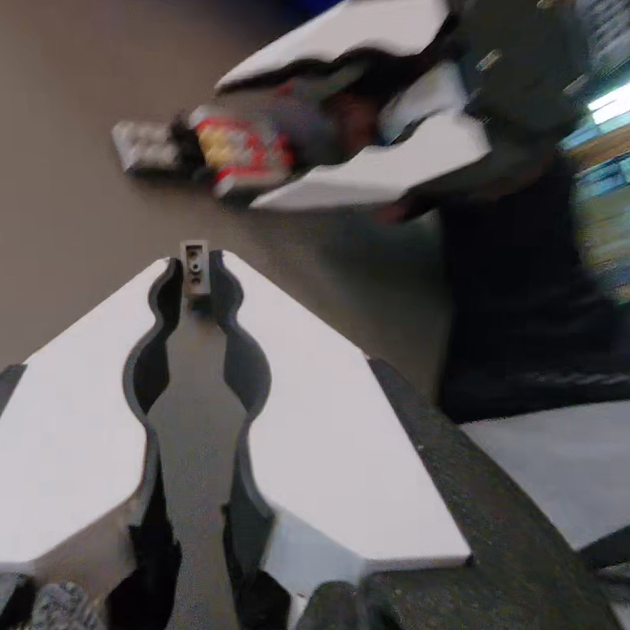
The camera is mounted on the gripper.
3D distance between the spot at pixel (342, 155) and the spot at pixel (145, 149): 17 cm
3D distance between the spot at pixel (160, 625) and the spot at pixel (549, 137): 25 cm
3D distance between the spot at pixel (209, 90) and the spot at pixel (53, 93): 9 cm
